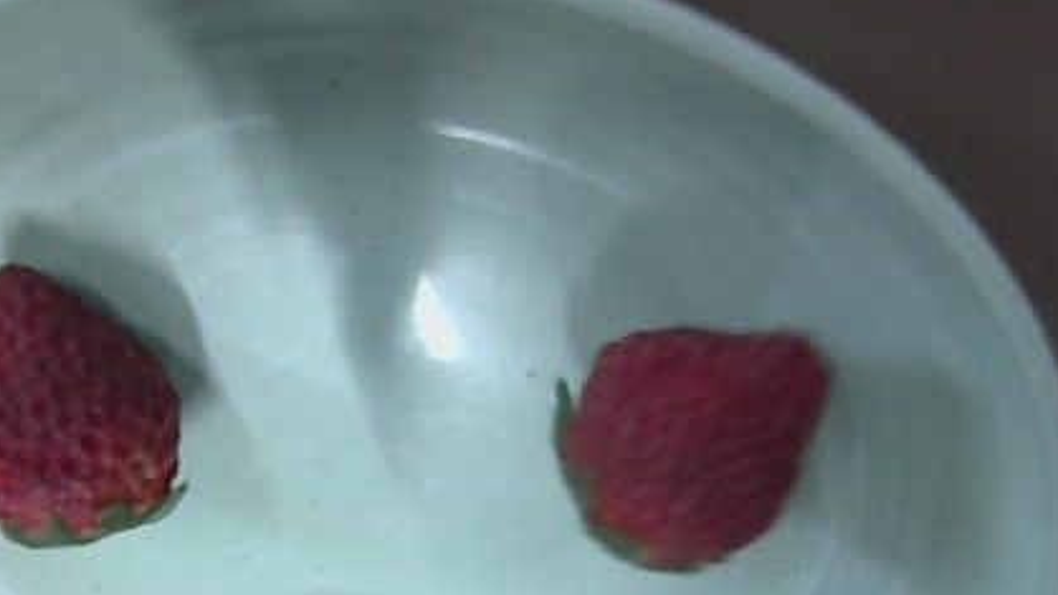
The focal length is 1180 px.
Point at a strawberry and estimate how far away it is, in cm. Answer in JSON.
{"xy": [62, 439], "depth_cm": 15.3}
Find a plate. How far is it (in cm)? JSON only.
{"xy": [378, 173], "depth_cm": 14.5}
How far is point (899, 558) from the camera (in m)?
0.174
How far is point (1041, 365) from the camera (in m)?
0.136
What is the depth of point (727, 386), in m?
0.155
